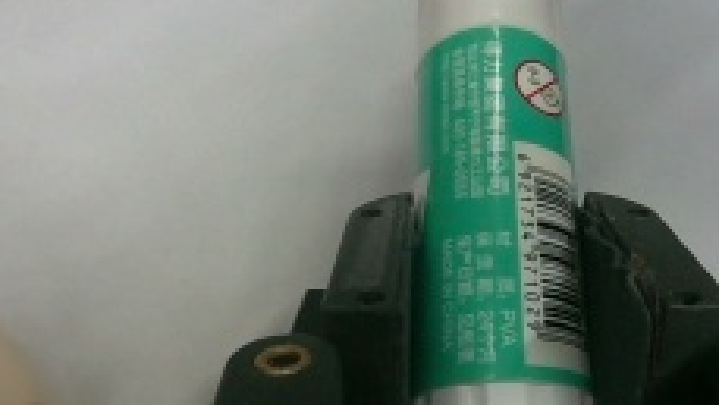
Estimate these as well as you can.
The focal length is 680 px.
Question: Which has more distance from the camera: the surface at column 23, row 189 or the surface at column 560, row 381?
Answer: the surface at column 23, row 189

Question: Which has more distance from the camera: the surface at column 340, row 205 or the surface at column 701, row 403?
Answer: the surface at column 340, row 205

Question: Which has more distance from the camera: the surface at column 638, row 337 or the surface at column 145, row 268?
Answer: the surface at column 145, row 268

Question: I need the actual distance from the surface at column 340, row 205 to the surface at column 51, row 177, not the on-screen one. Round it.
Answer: 8 centimetres

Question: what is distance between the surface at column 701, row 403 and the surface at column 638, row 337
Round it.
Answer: 1 centimetre

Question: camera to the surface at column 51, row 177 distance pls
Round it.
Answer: 19 centimetres

